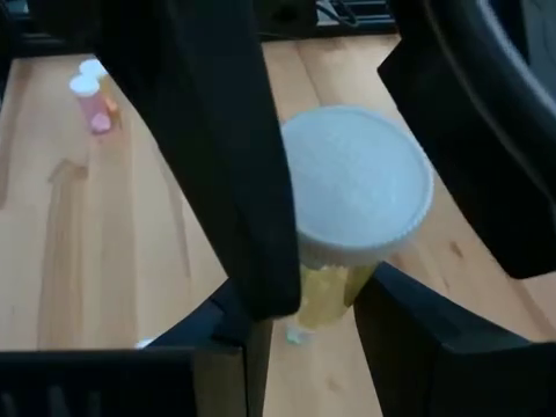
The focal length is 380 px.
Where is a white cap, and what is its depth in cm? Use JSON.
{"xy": [360, 167], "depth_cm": 5.8}
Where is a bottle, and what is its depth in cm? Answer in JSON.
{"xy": [82, 85], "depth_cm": 37.3}
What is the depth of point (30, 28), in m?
0.480
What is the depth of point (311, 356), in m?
0.306
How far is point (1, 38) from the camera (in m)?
0.447
